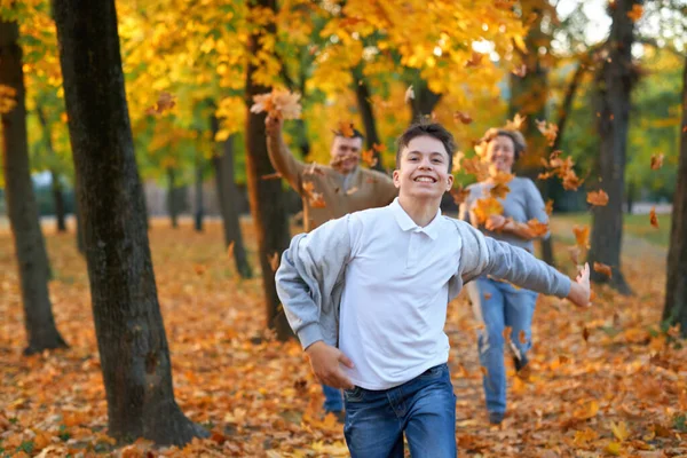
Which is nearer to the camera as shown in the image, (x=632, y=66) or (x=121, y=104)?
(x=121, y=104)

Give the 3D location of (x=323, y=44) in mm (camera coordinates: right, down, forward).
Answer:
(-250, -2308, 8977)

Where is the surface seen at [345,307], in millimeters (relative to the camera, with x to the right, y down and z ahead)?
(7, 330, 3029)

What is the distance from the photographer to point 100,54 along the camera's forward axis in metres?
4.64

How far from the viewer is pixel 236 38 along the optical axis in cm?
818

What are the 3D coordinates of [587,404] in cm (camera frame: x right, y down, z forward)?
(191, 137, 561)

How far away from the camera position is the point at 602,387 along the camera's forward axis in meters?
6.18

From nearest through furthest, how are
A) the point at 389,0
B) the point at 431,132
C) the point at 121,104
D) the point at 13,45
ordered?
the point at 431,132
the point at 121,104
the point at 389,0
the point at 13,45

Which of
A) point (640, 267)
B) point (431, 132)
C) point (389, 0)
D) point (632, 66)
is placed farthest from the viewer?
point (640, 267)

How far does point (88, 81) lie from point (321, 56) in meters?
4.61

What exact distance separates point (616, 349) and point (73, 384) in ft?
19.1

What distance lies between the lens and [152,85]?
10.4m

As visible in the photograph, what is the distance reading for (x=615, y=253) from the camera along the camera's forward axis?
13945 mm

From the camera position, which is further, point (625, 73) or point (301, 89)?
point (301, 89)

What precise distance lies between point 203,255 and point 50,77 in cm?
1553

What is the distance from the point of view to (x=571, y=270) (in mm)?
17859

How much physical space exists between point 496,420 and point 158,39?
599 centimetres

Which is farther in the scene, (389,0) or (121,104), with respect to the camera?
(389,0)

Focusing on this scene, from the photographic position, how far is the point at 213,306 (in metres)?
13.5

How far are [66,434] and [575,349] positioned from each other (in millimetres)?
5686

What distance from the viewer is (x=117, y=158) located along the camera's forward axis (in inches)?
186

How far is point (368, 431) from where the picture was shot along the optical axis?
3.03 metres

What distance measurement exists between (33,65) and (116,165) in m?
4.00
